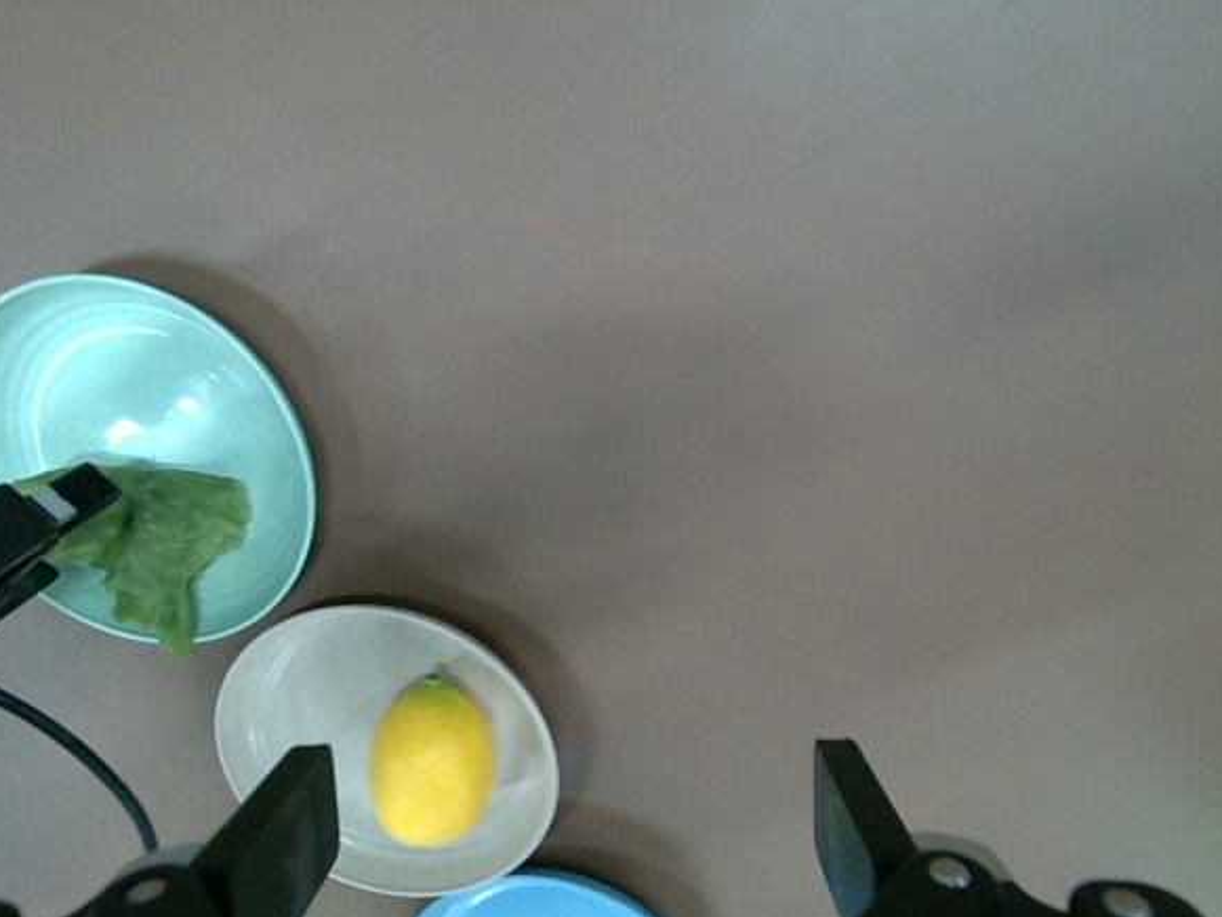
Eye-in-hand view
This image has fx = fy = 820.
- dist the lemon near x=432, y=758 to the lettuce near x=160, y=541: 16.9 centimetres
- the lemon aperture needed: 6.1 centimetres
